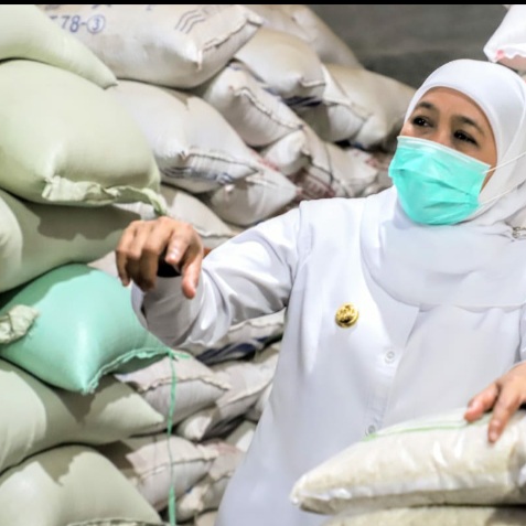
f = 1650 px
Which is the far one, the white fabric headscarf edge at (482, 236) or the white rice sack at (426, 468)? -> the white fabric headscarf edge
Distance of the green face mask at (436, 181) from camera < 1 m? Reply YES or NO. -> NO
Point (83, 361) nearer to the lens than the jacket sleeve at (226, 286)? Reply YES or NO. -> NO
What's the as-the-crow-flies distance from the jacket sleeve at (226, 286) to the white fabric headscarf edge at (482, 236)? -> around 0.38 m
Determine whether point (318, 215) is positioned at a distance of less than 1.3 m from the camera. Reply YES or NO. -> NO
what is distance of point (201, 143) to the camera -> around 3.49 m
